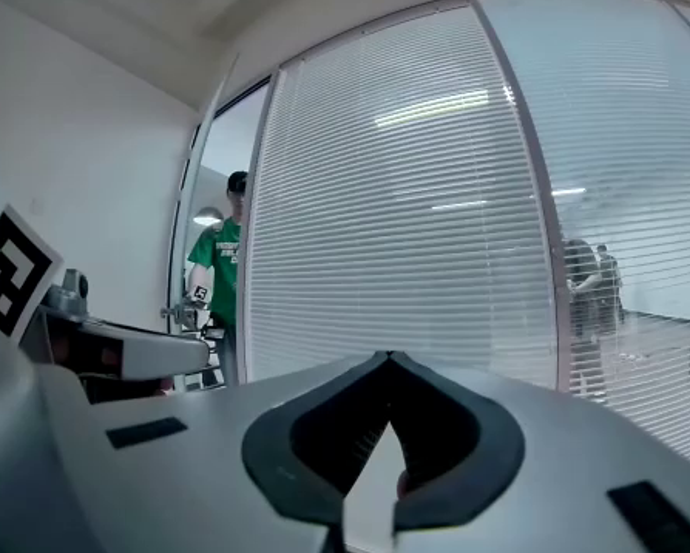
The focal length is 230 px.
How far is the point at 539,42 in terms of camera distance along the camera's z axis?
0.36 metres

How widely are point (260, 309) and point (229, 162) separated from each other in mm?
841

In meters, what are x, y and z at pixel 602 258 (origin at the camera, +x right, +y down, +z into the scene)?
(0.579, -0.013, 0.339)

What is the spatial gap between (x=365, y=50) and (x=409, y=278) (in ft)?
3.30

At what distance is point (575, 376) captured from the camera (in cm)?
36.8

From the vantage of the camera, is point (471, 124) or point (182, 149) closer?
point (471, 124)

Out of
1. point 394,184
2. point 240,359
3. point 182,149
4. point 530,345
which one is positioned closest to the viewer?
point 530,345

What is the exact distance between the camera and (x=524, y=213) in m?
0.45

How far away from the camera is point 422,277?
58.4cm

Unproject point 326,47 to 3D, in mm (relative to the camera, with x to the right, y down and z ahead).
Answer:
(-148, -1156, 862)

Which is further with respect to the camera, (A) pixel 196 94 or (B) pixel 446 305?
(A) pixel 196 94

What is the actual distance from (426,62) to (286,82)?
2.547 feet

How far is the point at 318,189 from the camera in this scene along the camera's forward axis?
2.574ft

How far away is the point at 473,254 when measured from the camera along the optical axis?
0.52 metres

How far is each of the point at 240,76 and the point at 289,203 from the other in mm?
1281

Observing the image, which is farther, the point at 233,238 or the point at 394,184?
the point at 233,238

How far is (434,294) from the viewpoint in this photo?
56.5cm

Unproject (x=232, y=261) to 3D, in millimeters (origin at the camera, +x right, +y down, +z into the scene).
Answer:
(-525, -57, 1062)

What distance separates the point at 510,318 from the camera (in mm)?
463

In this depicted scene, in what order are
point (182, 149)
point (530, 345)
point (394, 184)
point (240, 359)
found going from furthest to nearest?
point (182, 149) → point (240, 359) → point (394, 184) → point (530, 345)

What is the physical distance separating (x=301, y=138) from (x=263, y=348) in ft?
2.76

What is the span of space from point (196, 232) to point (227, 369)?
0.77 metres

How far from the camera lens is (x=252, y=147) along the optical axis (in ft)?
3.32
